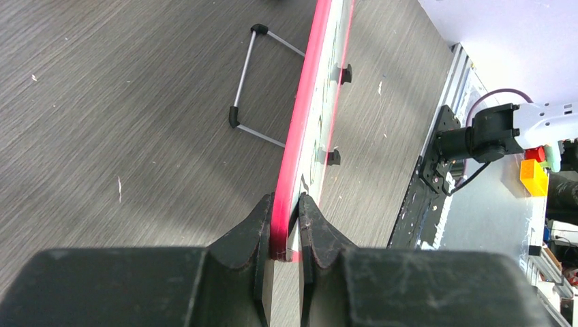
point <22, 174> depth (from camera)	25.1cm
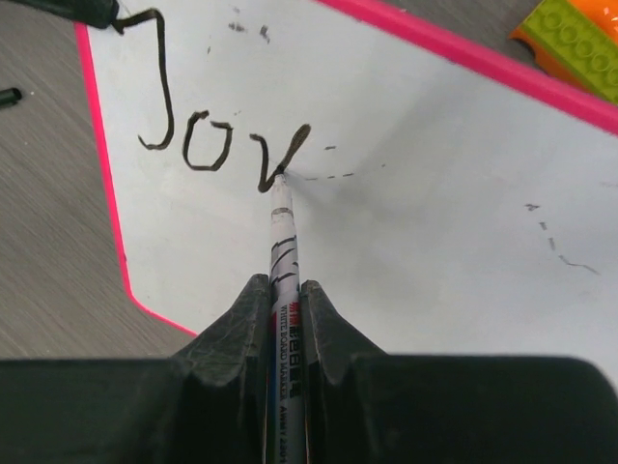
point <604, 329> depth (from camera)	17.5cm
